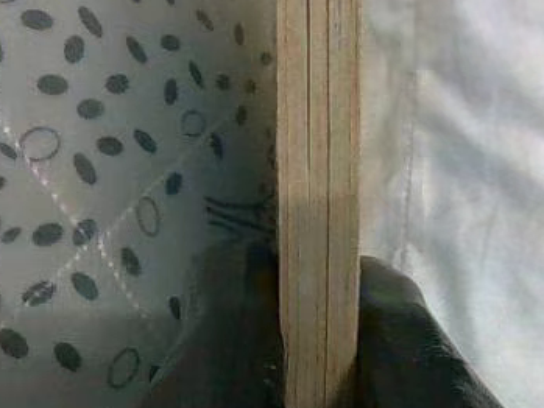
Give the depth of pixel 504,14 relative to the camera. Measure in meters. 0.209m
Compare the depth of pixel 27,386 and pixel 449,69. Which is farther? pixel 449,69
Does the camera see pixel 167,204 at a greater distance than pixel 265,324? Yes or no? yes
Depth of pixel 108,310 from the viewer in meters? 0.141m
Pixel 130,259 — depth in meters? 0.149m
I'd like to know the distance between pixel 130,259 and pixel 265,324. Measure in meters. 0.087m
